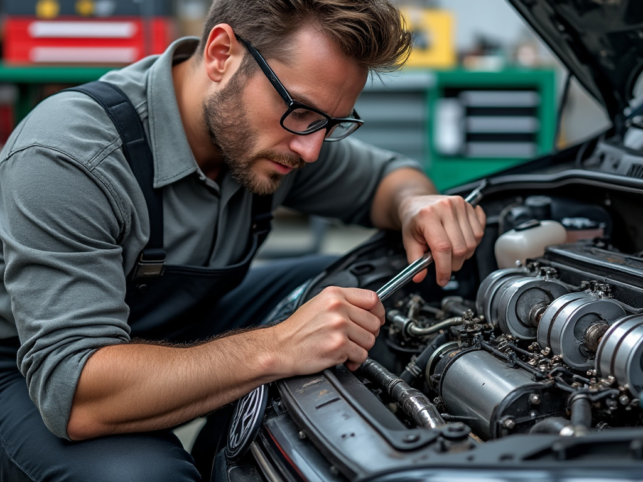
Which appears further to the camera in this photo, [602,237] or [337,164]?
[337,164]

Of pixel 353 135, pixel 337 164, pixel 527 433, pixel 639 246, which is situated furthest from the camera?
pixel 353 135

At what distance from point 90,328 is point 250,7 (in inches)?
28.1

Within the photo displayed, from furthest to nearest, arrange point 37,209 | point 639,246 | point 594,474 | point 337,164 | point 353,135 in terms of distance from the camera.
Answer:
1. point 353,135
2. point 337,164
3. point 639,246
4. point 37,209
5. point 594,474

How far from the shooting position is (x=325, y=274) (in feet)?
5.49

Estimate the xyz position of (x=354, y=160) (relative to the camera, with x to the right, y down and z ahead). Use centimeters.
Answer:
(9, -23, 201)

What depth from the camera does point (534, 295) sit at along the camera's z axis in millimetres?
1303

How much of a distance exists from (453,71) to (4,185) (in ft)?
11.5

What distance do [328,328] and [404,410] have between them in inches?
7.3

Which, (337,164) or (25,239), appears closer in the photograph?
(25,239)

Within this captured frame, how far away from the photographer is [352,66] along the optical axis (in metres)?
1.42

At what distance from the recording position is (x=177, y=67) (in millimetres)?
1717

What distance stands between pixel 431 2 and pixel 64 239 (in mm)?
5254

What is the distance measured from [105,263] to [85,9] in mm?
3492

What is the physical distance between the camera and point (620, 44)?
1.71m

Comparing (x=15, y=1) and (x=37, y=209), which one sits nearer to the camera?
(x=37, y=209)

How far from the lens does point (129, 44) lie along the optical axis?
4404 millimetres

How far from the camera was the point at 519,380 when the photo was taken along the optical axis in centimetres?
111

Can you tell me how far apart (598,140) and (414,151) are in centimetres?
266

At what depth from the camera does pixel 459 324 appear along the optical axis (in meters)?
1.41

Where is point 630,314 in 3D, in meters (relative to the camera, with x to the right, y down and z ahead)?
(0.52, 0.12, 1.18)

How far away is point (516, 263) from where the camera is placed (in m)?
1.50

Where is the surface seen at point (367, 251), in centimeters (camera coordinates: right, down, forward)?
(12, 3, 176)
